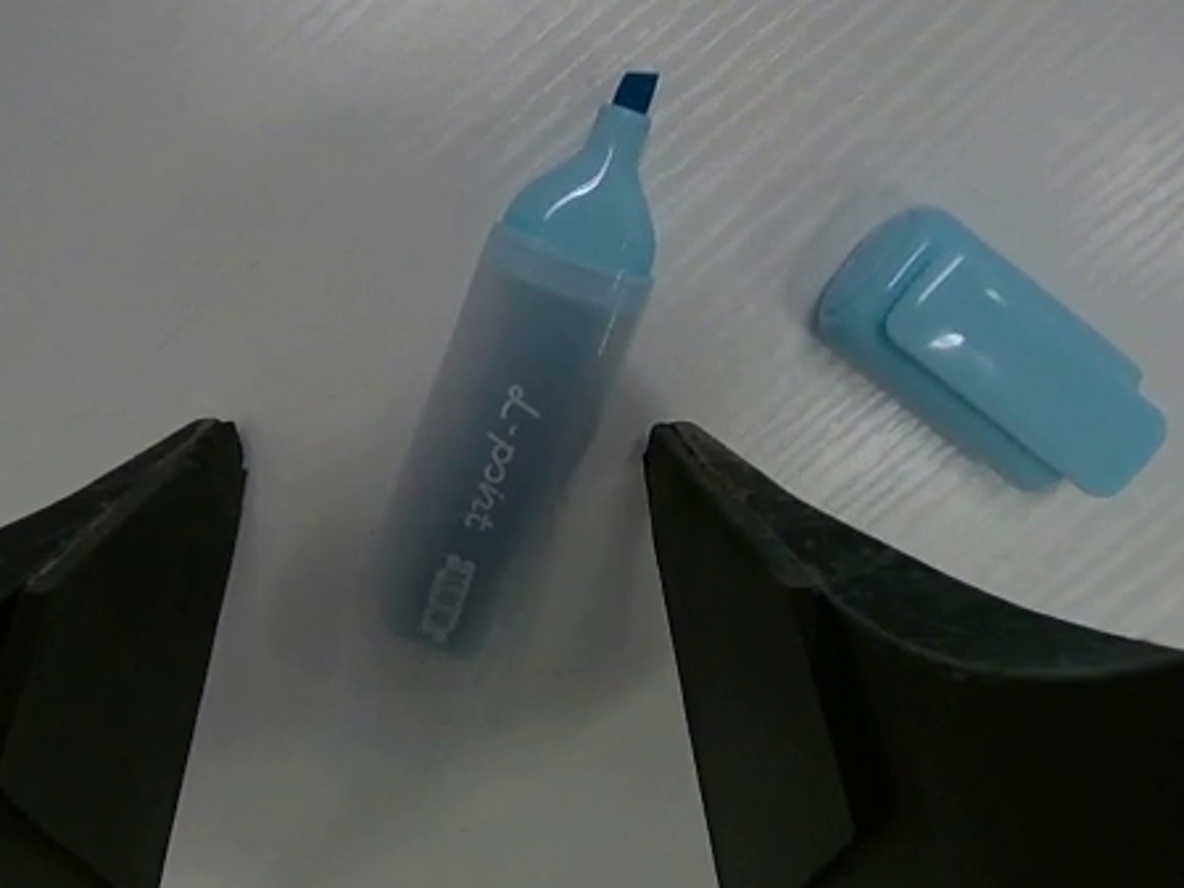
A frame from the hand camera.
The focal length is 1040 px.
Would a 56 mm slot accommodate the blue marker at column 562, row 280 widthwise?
Yes.
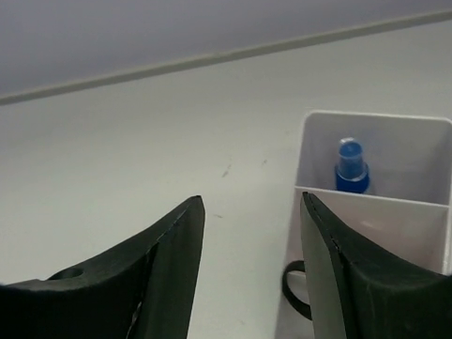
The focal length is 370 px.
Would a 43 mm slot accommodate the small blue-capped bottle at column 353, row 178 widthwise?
Yes.
